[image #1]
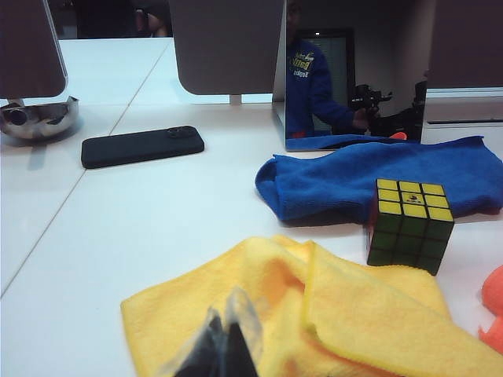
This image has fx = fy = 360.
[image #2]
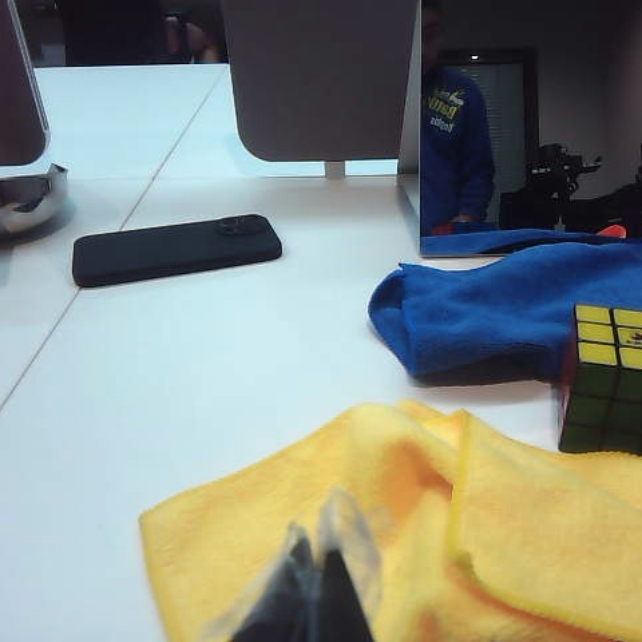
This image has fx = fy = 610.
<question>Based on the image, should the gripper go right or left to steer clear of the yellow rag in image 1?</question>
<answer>Left</answer>
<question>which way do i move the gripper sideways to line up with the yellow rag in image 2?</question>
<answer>Right</answer>
